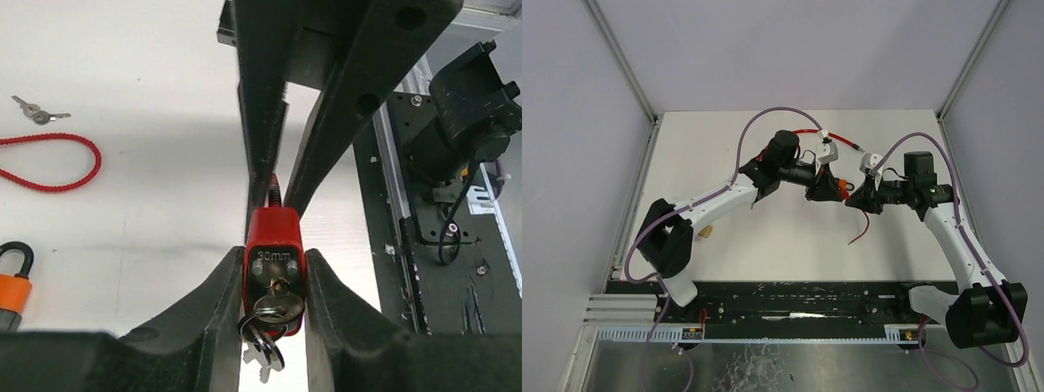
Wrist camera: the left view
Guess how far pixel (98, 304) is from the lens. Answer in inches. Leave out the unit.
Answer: 13.4
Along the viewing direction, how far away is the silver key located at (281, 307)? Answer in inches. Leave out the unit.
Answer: 4.7
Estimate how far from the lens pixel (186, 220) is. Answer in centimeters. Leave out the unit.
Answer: 38.7
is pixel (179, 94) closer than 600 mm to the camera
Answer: Yes
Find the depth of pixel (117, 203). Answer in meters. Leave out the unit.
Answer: 0.382
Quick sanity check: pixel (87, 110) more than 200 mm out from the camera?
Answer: Yes
